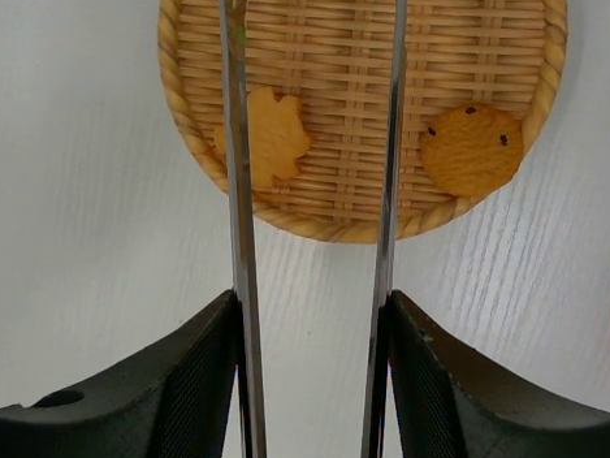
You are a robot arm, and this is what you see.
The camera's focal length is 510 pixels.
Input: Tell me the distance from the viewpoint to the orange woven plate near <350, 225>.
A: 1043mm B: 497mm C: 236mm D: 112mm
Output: C: 236mm
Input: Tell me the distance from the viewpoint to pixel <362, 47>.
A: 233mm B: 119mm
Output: A: 233mm
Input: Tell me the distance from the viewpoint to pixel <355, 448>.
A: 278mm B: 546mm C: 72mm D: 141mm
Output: A: 278mm
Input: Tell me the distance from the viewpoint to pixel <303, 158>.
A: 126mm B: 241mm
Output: B: 241mm
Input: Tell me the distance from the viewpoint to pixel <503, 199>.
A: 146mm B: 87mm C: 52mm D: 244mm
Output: D: 244mm
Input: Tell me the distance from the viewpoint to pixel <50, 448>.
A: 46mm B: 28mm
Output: A: 46mm
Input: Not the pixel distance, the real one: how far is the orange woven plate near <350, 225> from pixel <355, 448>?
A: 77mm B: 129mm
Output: B: 129mm
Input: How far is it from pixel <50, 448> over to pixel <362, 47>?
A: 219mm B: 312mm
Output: A: 219mm
